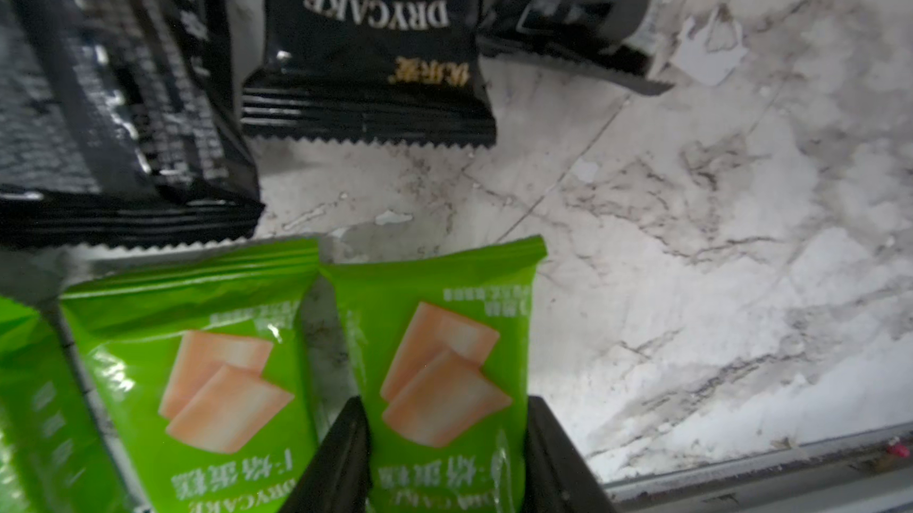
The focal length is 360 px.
Is the green cookie packet near 14,443 less than 55 mm from the gripper's fingertips?
=> no
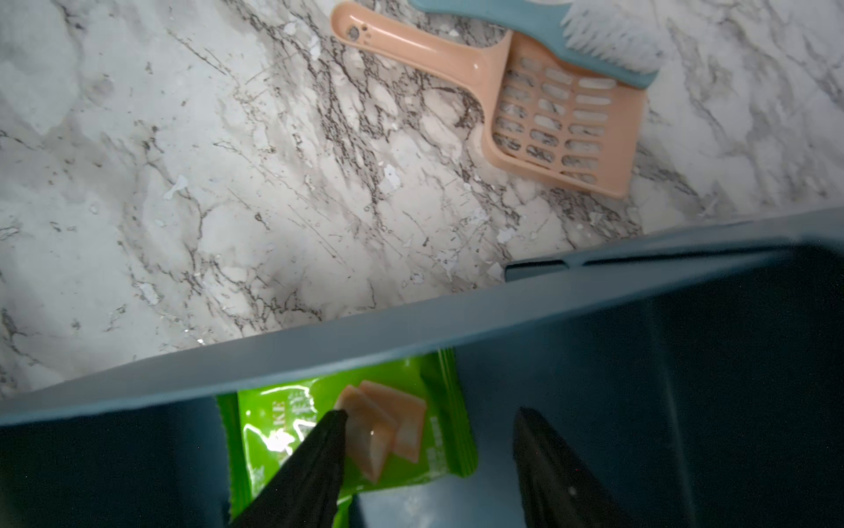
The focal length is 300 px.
Is the green packet near 271,416 less than 92 mm from the gripper's fingertips?
=> yes
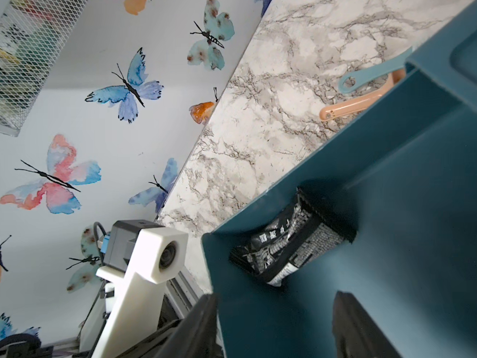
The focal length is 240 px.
Is the black cookie packet near 307,231 less than 100 mm from the gripper's fingertips?
=> yes
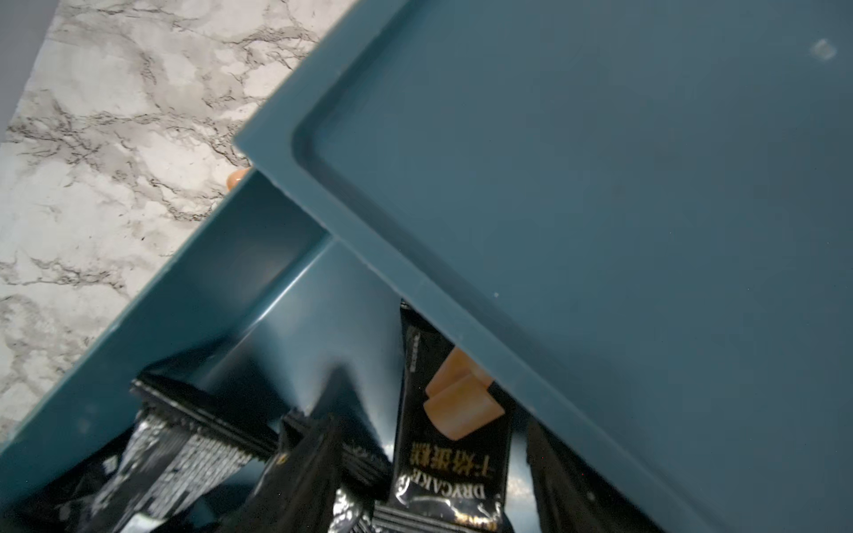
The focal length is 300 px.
Is the black packet near 445,489 less than 35 mm from the gripper's fingertips?
=> yes
